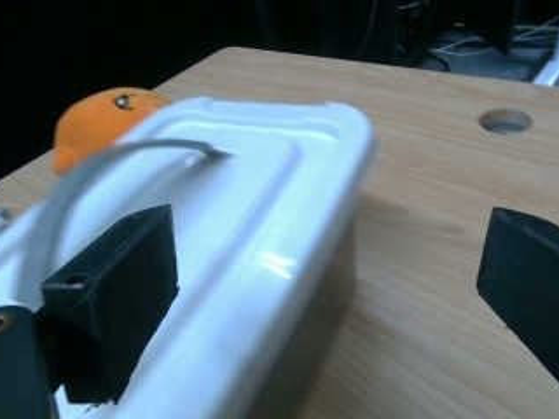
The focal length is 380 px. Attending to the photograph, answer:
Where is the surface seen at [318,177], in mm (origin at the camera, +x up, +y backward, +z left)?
(16, -188, -20)

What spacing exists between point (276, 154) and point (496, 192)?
0.724 ft

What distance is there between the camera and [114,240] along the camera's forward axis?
0.08 m

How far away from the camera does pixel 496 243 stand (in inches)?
3.47

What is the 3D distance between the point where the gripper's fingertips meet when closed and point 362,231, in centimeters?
22.2

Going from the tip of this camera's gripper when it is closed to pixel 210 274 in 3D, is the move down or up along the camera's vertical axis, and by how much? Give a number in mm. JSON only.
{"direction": "down", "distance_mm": 22}

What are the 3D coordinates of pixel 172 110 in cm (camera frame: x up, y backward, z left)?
(7.0, -27.0, 7.6)

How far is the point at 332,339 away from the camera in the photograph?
0.26 meters

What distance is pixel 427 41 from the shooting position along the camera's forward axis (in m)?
1.84

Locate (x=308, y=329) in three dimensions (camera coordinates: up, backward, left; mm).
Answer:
(-85, -271, -21)

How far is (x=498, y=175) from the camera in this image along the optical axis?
13.19 inches

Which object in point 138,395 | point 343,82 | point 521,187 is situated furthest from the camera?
point 343,82

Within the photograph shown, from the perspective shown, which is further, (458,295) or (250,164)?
(458,295)

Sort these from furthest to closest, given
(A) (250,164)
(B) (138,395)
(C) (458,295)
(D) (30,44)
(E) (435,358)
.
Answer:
1. (D) (30,44)
2. (C) (458,295)
3. (E) (435,358)
4. (A) (250,164)
5. (B) (138,395)

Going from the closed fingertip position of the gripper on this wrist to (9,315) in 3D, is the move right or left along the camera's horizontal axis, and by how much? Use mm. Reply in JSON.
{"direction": "left", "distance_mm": 55}

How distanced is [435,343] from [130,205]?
0.21m

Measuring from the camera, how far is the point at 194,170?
220 mm

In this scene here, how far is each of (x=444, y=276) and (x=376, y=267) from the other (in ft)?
0.16

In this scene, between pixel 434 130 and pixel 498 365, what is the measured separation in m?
0.26

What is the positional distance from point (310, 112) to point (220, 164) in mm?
61

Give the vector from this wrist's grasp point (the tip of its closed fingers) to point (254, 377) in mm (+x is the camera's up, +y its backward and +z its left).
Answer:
(-54, -23, 21)

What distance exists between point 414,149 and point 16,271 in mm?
349

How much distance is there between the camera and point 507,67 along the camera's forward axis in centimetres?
166.2

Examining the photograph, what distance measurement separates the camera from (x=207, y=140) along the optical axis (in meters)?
0.24

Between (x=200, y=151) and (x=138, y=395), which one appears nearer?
(x=138, y=395)

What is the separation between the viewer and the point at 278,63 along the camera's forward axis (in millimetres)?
639

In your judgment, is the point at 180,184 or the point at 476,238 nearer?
the point at 180,184
